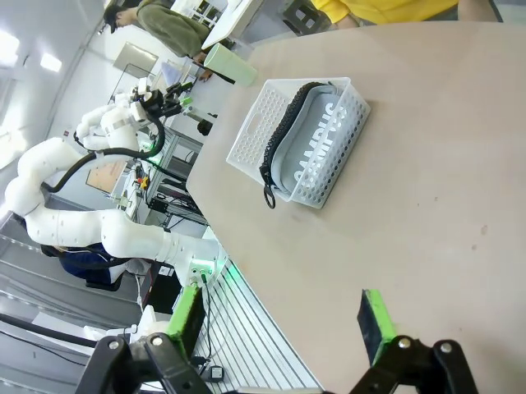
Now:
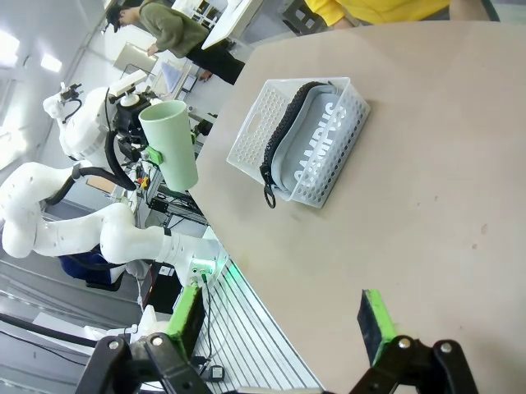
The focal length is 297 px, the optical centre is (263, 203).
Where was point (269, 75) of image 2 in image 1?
[269, 75]
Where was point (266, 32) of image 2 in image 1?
[266, 32]
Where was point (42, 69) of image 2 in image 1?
[42, 68]
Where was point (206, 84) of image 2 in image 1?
[206, 83]
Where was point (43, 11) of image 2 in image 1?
[43, 10]
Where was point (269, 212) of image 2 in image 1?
[268, 212]
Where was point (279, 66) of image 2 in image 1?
[279, 67]
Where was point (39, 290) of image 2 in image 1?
[38, 290]
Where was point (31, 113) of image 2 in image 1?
[31, 113]
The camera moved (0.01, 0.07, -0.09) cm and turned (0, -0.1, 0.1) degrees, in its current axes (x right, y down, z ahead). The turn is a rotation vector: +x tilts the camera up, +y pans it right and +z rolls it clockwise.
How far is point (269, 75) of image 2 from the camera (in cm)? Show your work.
Same point in image 1: (269, 75)
Lens distortion: too large to triangulate
Depth ≈ 82.8 cm
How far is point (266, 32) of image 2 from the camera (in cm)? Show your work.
Same point in image 1: (266, 32)
Lens distortion: too large to triangulate
Depth ≈ 337.8 cm
